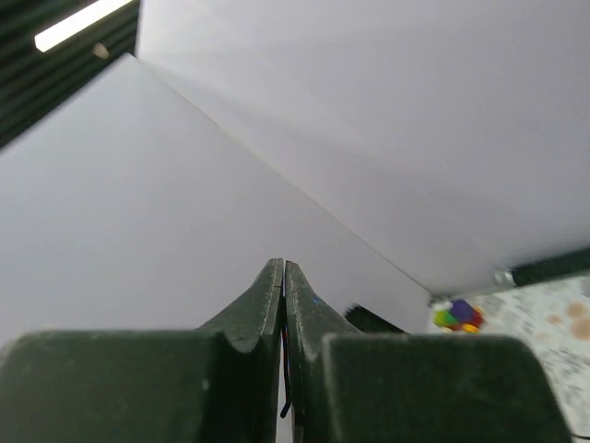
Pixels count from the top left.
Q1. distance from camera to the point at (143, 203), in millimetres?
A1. 722 millimetres

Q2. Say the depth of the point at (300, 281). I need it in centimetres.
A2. 11.6 centimetres

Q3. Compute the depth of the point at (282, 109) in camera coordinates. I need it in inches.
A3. 28.8 inches

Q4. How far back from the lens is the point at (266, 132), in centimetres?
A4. 80.3 centimetres

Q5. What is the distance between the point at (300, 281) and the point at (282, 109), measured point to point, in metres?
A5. 0.666 metres

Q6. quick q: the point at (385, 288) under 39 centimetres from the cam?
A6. Nope

